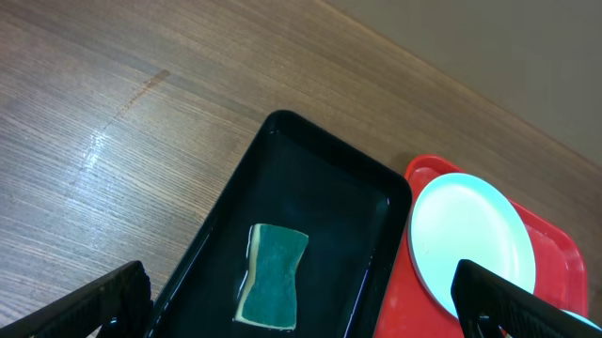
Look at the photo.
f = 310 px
Q: Could you estimate how much farther the surface at (415, 163) is from the camera than the surface at (241, 228)? No need to be exact.
A: 8 cm
Q: Figure out whether the surface at (42, 174) or the surface at (546, 186) is nearer the camera.
A: the surface at (42, 174)
Q: Tell me the distance from the viewpoint to the surface at (263, 203). No need to be exact.
A: 33 cm
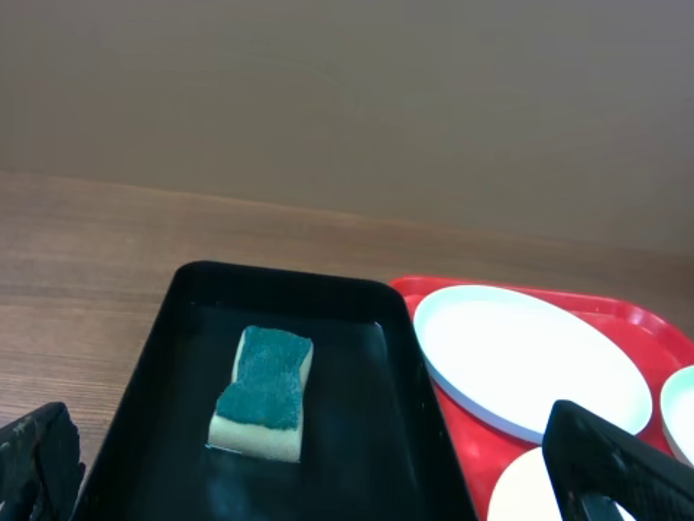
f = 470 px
Q: Could you estimate how much farther the surface at (600, 239) is from the camera than the surface at (3, 313)? No need to be exact.
A: 36 cm
Q: Figure out whether the surface at (6, 246) or the surface at (574, 479) is nearer the camera.
A: the surface at (574, 479)
Q: Tell me the distance from the viewpoint to the surface at (93, 361). No need to be exact.
A: 32 cm
